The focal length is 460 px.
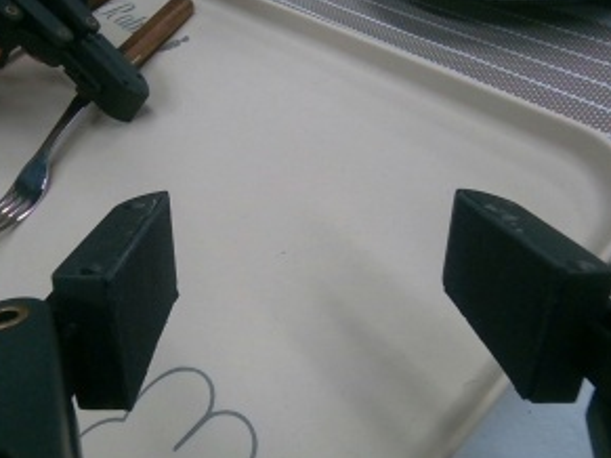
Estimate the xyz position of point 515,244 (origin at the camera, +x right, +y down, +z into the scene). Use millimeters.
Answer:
(38, 3, 86)

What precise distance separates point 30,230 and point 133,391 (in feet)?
0.562

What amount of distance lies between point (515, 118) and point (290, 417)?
145mm

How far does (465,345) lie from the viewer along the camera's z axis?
149mm

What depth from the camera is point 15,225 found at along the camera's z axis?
21.6 cm

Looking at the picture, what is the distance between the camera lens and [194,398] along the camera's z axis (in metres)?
0.154

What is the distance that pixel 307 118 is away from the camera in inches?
8.65

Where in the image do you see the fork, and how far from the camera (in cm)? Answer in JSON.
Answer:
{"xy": [13, 196], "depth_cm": 22.3}

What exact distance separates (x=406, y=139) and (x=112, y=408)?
0.532ft

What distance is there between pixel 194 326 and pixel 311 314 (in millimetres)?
45

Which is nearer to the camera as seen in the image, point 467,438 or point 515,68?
point 467,438

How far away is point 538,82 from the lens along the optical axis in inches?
8.27

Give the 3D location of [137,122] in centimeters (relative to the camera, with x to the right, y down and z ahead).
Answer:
(-9.1, -5.7, 24.2)

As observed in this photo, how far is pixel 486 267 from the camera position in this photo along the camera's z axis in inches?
3.73

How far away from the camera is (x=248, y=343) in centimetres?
16.1

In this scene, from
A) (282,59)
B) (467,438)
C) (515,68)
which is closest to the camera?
(467,438)

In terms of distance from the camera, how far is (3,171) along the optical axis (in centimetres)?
24.1

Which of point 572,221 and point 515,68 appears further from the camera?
point 515,68
